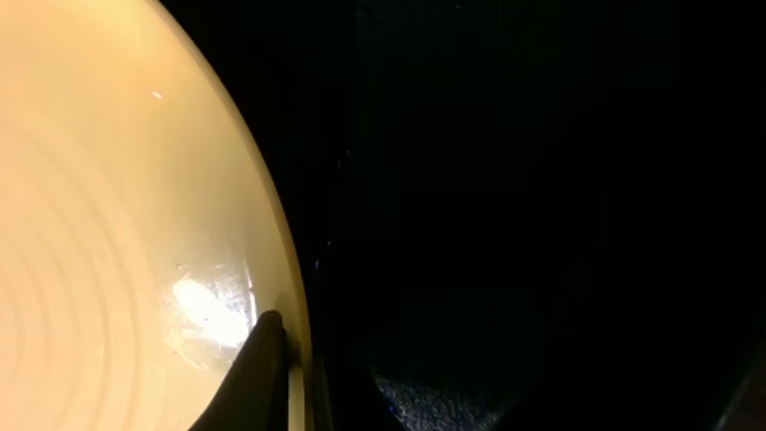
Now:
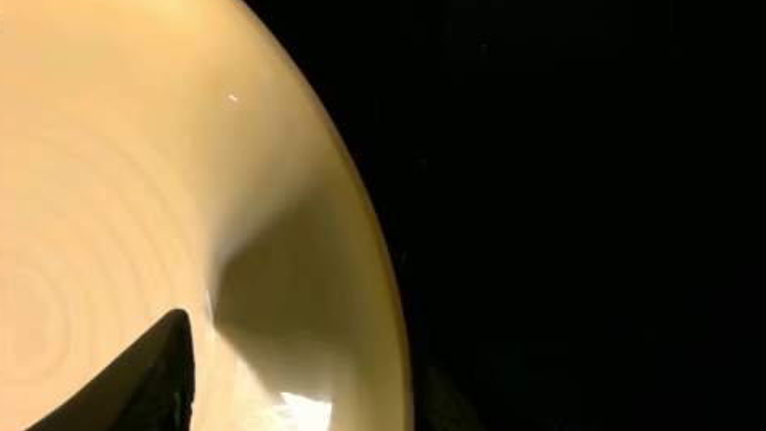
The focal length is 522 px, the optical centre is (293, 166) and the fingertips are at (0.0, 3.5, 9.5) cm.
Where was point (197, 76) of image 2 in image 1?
[130, 82]
